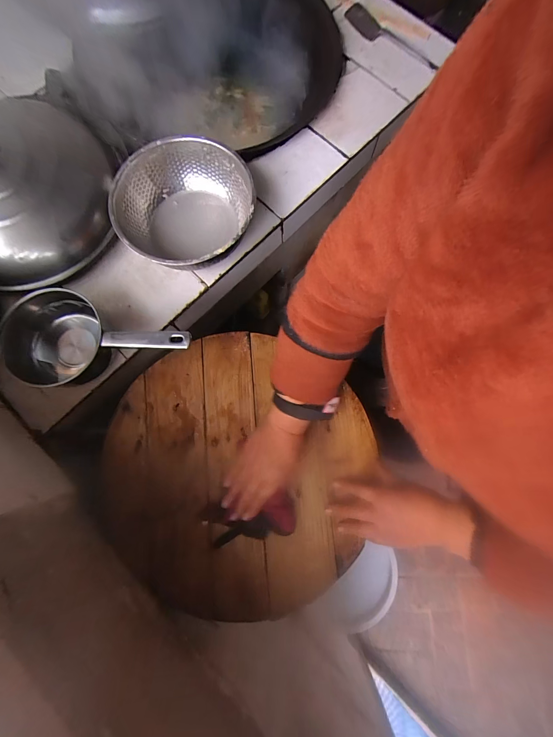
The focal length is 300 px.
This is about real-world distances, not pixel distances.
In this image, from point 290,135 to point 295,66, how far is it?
224 mm

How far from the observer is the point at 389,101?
64.2 cm

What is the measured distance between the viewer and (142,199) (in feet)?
1.851

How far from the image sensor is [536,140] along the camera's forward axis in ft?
0.373

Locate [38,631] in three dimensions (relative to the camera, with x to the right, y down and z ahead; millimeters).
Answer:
(-244, 270, 304)

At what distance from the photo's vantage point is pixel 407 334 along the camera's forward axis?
23.8 cm

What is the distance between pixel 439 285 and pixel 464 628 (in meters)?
1.411

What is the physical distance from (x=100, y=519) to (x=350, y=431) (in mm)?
444

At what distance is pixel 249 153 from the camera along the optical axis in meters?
0.600

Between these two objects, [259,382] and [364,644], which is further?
[364,644]

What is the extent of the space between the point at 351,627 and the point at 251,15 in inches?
57.73

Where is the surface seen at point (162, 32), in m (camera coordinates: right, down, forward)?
(-0.232, -0.686, 0.603)

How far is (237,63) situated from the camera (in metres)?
0.722

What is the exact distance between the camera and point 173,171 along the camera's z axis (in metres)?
0.570

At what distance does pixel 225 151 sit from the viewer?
0.525m

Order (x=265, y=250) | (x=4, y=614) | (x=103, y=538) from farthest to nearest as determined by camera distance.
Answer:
(x=265, y=250), (x=103, y=538), (x=4, y=614)

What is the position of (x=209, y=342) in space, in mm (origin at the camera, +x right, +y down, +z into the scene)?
(-120, -46, 527)

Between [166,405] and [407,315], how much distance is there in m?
0.414

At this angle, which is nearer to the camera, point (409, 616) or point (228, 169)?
point (228, 169)

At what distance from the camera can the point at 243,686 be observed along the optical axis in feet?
1.483

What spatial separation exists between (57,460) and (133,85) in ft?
2.729

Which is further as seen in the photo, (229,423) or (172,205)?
(172,205)

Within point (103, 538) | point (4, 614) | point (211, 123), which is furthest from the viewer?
point (211, 123)
